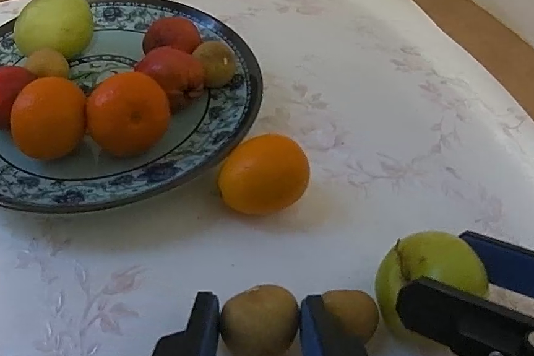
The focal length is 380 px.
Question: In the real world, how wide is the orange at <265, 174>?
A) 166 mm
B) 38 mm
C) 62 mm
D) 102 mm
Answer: B)

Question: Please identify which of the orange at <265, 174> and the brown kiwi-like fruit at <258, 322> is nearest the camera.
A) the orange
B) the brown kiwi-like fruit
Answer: B)

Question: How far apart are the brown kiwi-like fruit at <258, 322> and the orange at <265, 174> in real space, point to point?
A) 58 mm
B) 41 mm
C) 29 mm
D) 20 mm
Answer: A)

